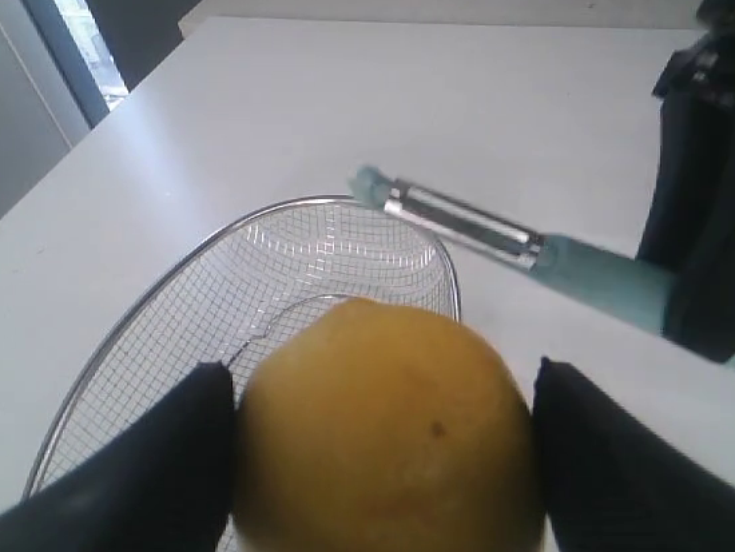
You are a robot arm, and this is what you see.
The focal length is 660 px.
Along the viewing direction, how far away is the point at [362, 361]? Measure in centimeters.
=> Roughly 10.5 cm
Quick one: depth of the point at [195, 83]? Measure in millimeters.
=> Roughly 726 mm
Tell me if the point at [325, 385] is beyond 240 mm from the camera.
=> Nope
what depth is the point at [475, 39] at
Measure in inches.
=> Roughly 28.1 in
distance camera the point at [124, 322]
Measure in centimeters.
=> Roughly 40.6 cm
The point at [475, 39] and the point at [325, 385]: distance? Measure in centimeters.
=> Roughly 68.2 cm
